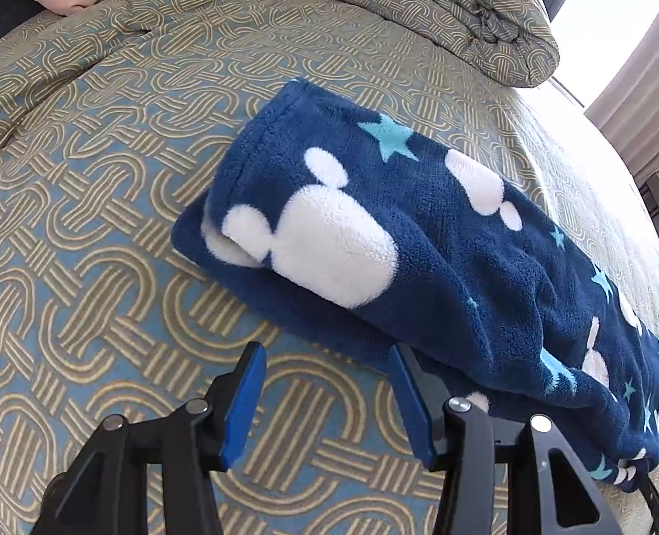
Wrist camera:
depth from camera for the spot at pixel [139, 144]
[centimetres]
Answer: 17.7
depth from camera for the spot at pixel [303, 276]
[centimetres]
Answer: 13.3
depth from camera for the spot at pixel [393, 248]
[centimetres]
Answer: 12.9
